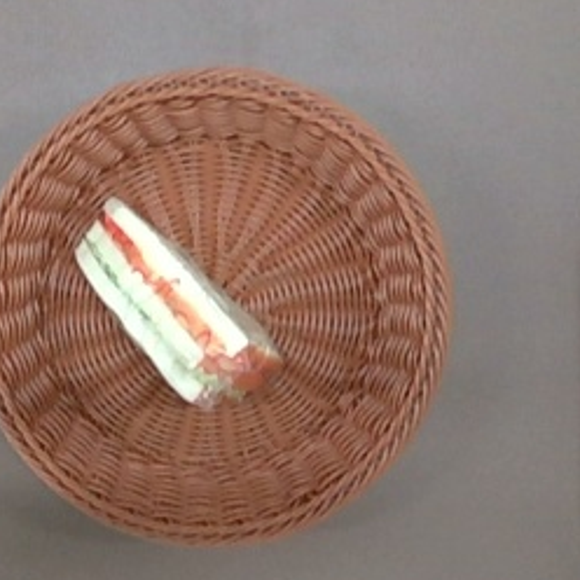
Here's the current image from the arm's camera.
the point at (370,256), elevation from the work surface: 1.8 centimeters
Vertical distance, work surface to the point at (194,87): 5.8 centimeters
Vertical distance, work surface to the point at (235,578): 0.0 centimeters
